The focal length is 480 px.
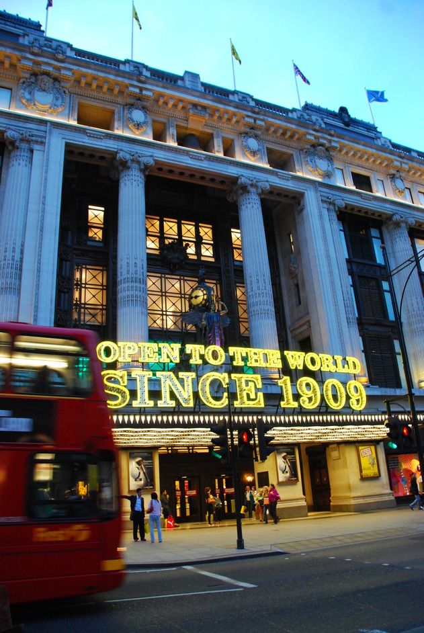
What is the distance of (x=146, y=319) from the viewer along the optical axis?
27.2m

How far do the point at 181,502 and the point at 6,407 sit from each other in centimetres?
2248

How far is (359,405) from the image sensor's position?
2778 cm

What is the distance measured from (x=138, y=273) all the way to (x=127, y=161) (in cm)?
780

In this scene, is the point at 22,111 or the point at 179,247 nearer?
the point at 22,111

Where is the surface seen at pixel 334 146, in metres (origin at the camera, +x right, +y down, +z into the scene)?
(9.88, -13.70, 38.50)

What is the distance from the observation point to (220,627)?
21.3ft

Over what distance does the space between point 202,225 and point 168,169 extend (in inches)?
289

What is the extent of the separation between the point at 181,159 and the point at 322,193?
38.3ft

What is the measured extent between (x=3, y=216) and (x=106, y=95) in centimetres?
1143

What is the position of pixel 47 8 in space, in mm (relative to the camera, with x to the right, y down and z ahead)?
(-10985, -20557, 31812)

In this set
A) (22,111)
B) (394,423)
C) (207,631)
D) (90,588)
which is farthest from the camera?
(22,111)

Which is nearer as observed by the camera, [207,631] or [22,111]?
[207,631]

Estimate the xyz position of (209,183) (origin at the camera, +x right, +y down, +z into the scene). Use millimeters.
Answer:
(-193, -9599, 34312)

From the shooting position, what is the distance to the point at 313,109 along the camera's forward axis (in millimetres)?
44594

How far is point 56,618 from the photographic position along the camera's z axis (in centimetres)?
746

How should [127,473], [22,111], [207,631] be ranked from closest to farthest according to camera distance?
[207,631], [127,473], [22,111]

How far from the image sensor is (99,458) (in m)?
8.18

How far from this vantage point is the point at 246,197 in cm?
3381

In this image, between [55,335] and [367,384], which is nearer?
[55,335]

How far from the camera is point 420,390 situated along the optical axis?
3394 centimetres

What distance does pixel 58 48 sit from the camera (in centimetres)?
2977

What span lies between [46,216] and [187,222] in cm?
1383
